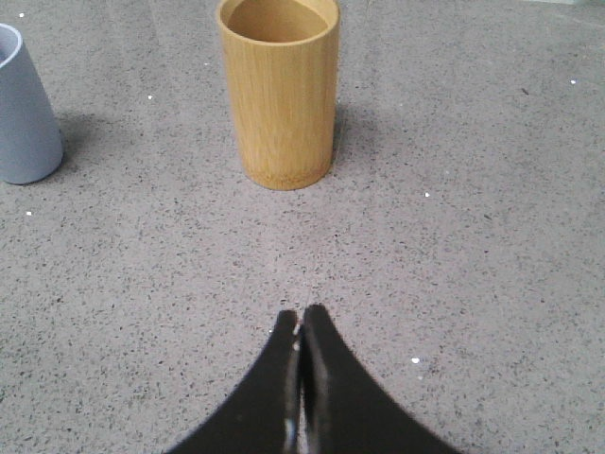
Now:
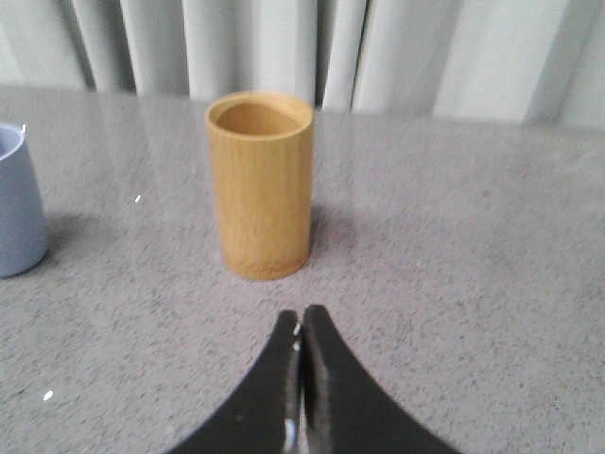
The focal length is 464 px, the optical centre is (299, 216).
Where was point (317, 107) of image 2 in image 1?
out of view
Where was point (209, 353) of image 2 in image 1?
[234, 264]
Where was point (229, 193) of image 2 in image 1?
[249, 101]
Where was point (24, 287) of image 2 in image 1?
[46, 194]
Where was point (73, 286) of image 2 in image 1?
[95, 193]
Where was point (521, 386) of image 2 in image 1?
[541, 303]
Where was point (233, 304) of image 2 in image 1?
[256, 214]
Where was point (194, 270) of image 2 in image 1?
[214, 177]
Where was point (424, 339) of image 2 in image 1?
[448, 253]
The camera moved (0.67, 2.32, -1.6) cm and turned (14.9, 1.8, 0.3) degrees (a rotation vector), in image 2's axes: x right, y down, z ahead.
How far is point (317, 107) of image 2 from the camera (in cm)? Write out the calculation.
Same point in image 1: out of view, so can't triangulate
Estimated depth ≈ 68.5 cm
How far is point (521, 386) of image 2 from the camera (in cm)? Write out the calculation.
Same point in image 1: (541, 303)
Lens distortion: small
Without the rotation = (541, 303) rotated by (-14.9, -1.8, -0.3) degrees = (544, 433)
Disparity in y = 433 - 386 = 47 px
Pixels from centre = 433 - 216 = 217 px
Depth = (focal length * move down - pixels from centre * move ahead) / disparity = (464 * 2.32 - 217 * (-1.6)) / 47 = (1076.48 - (-347.2)) / 47 = 1423.68 / 47 = 30.3 cm
